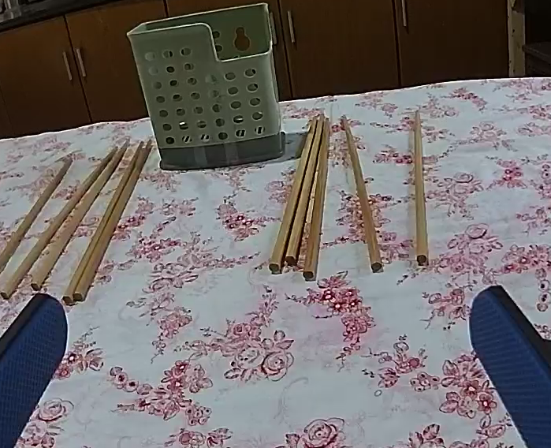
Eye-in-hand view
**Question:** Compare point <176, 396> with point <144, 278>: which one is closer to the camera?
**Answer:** Point <176, 396> is nearer the lens.

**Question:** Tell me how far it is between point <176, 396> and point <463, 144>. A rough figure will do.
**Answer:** approx 14 inches

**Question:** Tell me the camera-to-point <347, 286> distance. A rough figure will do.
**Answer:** About 12 inches from the camera.

